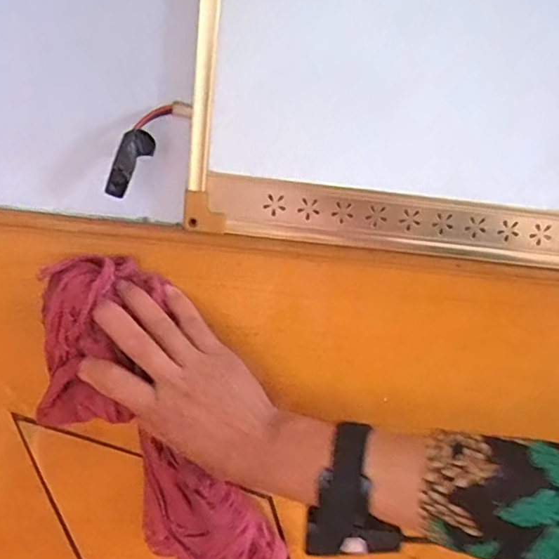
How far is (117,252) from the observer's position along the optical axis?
1.374 feet

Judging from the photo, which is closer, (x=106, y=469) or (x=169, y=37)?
(x=169, y=37)

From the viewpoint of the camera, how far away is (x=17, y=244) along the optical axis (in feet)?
1.357

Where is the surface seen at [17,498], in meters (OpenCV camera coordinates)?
(-0.228, 0.191, 0.475)

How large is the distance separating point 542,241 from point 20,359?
1.374ft

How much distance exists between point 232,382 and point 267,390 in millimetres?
69

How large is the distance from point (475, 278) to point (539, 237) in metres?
0.055

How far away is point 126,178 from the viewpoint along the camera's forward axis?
374 mm

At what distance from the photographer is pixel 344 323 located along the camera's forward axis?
44.5 centimetres

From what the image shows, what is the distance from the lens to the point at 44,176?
414 mm

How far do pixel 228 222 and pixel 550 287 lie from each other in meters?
0.258

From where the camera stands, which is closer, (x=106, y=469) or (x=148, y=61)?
(x=148, y=61)

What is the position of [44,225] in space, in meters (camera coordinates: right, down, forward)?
(-0.175, -0.040, 0.411)

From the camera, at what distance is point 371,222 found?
0.411 metres

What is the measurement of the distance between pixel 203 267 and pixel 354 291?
0.119 m

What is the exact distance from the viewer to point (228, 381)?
397mm

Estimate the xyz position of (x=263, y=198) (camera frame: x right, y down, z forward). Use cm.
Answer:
(-1.2, -5.9, 40.4)

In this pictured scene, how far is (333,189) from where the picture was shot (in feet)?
1.319

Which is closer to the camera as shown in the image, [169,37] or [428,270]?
[169,37]

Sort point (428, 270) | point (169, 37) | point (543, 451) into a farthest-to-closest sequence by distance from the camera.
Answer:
point (428, 270) → point (169, 37) → point (543, 451)

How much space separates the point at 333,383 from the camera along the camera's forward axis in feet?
1.508

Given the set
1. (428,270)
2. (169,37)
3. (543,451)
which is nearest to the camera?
(543,451)

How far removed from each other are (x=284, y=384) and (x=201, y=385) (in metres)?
0.096
